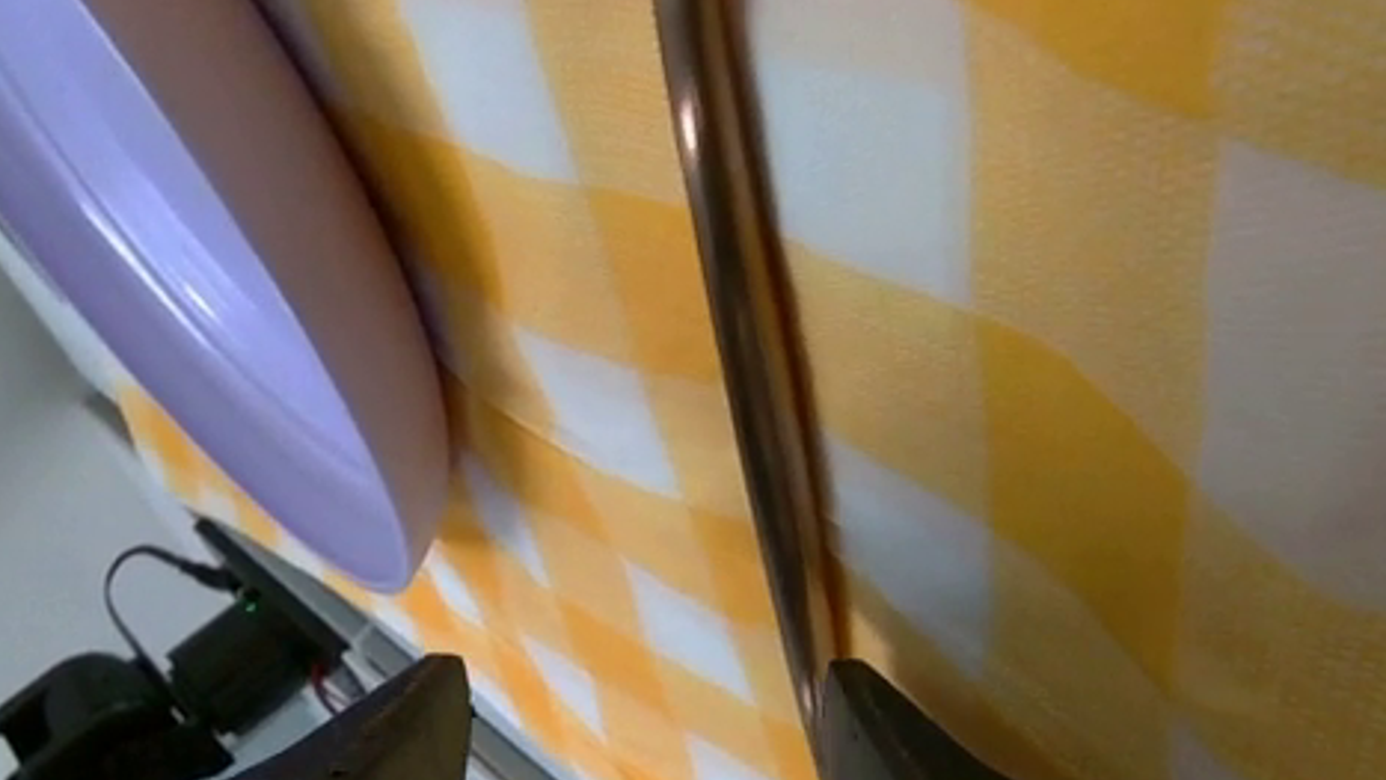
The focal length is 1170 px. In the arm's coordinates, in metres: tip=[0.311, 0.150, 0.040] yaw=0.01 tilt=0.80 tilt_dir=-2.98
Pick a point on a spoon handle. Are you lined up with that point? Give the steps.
Spoon handle: at (722, 274)
Spot straight below the gripper: (756, 582)
Gap right in the picture ≈ -0.005 m
Gap up in the picture ≈ 0.053 m
Picture right, in the arm's axes = (cos(yaw), sin(yaw)) = (cos(0.01), sin(0.01)) = (1.000, 0.010)
Picture up, in the arm's axes = (-sin(yaw), cos(yaw)) = (-0.010, 1.000)
Move = gap right * picture right + gap up * picture up = -0.005 * (1.000, 0.010) + 0.053 * (-0.010, 1.000) = (-0.006, 0.053) m
Goal = tip + move = (0.311, 0.150) + (-0.006, 0.053) = (0.305, 0.203) m
Length of the move = sqrt((-0.006)^2 + 0.053^2) = 0.053 m
Lined up (within 0.02 m)? 0.053 >= 0.02, so no
